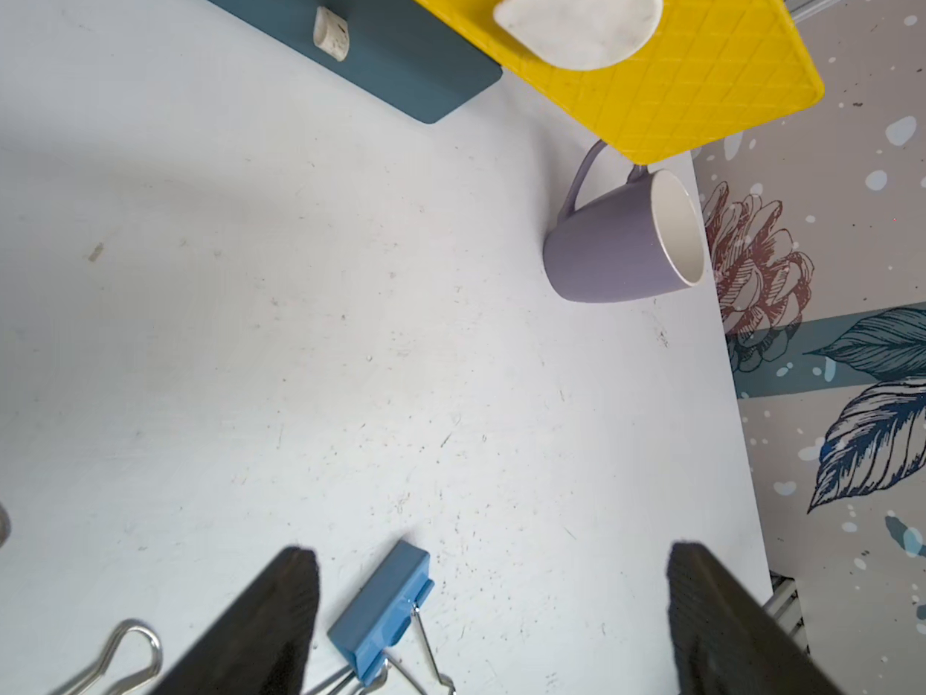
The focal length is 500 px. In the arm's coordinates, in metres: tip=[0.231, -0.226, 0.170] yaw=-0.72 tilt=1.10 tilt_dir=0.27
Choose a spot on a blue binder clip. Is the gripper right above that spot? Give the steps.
Blue binder clip: at (381, 610)
Where the gripper would land: (196, 525)
Offset right in the image ≈ 0.079 m
Offset up in the image ≈ -0.036 m
Image right, in the arm's axes = (cos(yaw), sin(yaw)) = (cos(-0.72), sin(-0.72)) = (0.752, -0.659)
Image up, in the arm's axes = (-sin(yaw), cos(yaw)) = (0.659, 0.752)
Move = offset right * image right + offset up * image up = 0.079 * (0.752, -0.659) + (-0.036) * (0.659, 0.752) = (0.036, -0.079) m
Target = tip + move = (0.231, -0.226) + (0.036, -0.079) = (0.267, -0.305) m
Length of the move = sqrt(0.036^2 + (-0.079)^2) = 0.087 m
Lined up (within 0.02 m)? 0.087 >= 0.02, so no
